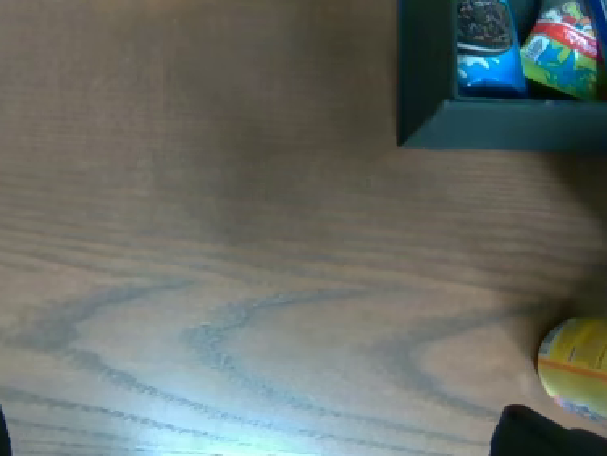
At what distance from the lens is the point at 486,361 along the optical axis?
314mm

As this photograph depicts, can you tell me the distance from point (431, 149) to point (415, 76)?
4.8 centimetres

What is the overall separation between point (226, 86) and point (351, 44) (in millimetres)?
80

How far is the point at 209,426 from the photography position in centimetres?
29.5

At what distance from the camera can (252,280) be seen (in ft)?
1.006

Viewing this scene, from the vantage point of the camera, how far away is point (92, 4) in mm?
317

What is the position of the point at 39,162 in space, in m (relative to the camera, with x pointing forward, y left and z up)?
(0.302, 0.160, 0.040)

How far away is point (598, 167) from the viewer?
334mm

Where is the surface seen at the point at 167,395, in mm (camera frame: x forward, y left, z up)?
(294, 79, -97)

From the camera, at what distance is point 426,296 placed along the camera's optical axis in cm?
31.5

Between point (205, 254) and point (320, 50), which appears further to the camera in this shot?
point (320, 50)

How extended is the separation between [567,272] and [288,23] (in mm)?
223

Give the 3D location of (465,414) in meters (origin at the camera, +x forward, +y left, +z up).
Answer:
(0.310, -0.092, -0.108)

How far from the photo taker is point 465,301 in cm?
31.7

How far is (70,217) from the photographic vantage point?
0.300 m

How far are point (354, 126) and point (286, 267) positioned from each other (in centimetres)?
9.4

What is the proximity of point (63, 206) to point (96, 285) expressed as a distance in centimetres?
5.2

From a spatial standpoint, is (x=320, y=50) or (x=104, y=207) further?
(x=320, y=50)

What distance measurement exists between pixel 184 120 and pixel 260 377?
0.159 metres

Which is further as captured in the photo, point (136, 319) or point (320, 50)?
point (320, 50)

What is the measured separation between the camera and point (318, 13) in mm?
329
